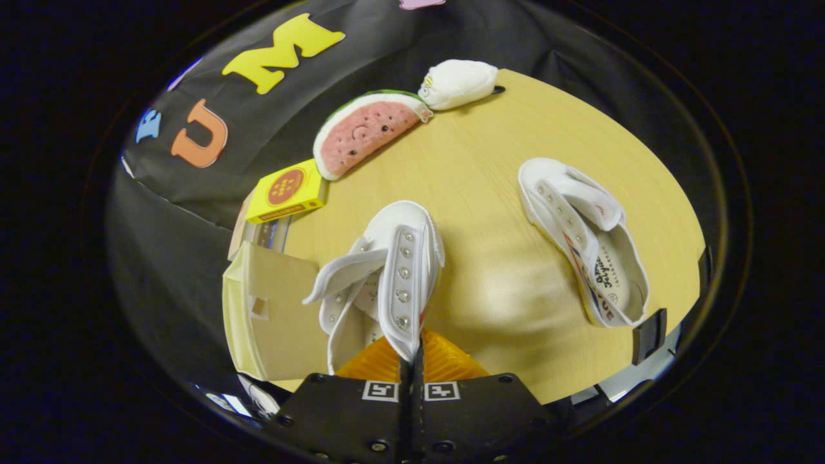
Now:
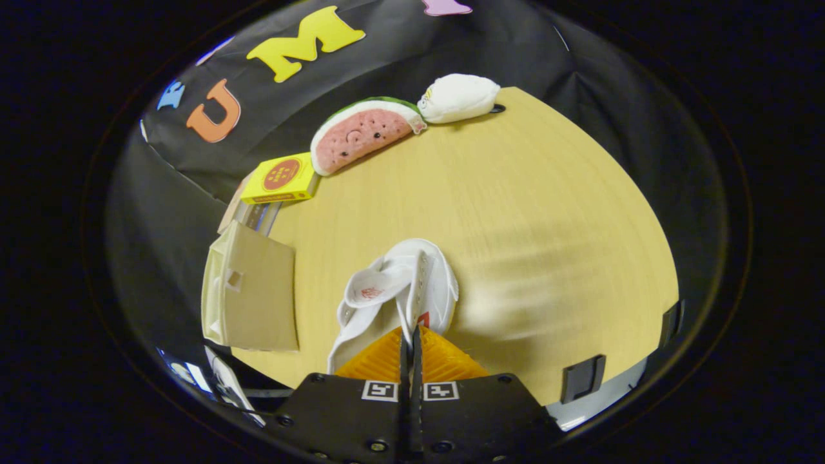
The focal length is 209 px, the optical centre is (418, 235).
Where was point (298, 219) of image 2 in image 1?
[313, 231]
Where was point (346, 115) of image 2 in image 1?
[347, 111]
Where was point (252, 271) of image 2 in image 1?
[276, 294]
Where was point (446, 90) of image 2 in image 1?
[446, 76]
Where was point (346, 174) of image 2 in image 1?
[357, 175]
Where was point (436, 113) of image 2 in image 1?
[442, 99]
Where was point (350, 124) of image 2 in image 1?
[353, 120]
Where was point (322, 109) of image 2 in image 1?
[314, 115]
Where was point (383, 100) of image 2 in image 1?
[383, 93]
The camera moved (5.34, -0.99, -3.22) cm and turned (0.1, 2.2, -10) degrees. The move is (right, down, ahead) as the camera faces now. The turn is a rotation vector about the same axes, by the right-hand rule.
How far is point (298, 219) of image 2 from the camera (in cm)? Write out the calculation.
In image 1: (313, 231)
Lens distortion: too large to triangulate
Depth ≈ 47.9 cm
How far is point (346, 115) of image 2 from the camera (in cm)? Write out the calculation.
In image 1: (347, 111)
Lens distortion: too large to triangulate
Depth ≈ 37.4 cm
